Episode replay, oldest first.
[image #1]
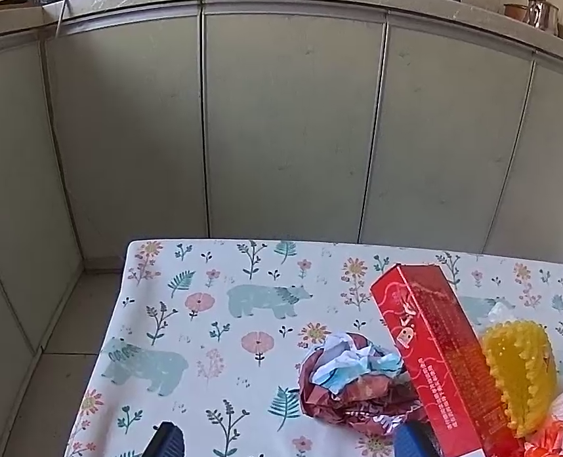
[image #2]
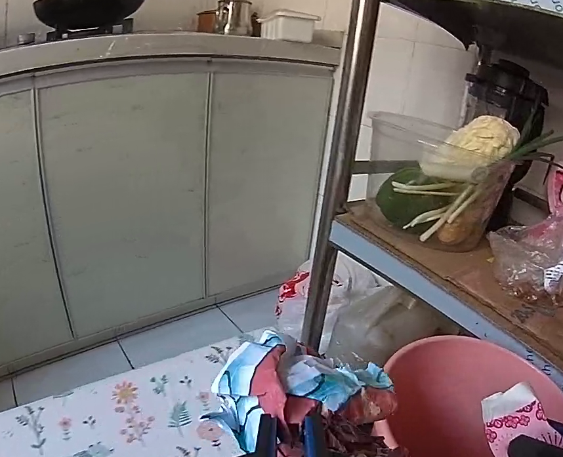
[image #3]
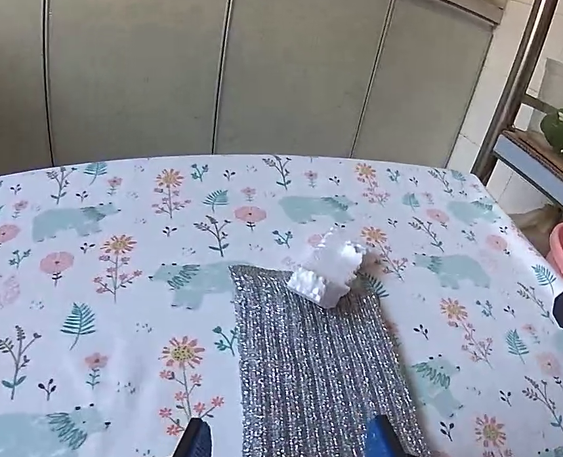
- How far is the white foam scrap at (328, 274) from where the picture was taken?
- 22.1 cm
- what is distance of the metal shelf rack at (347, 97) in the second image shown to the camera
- 55.3 cm
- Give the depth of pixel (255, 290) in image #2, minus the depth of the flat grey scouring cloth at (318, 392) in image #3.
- 109.9 cm
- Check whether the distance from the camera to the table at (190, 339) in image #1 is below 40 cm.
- yes
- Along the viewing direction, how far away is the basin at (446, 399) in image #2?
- 41.2 cm
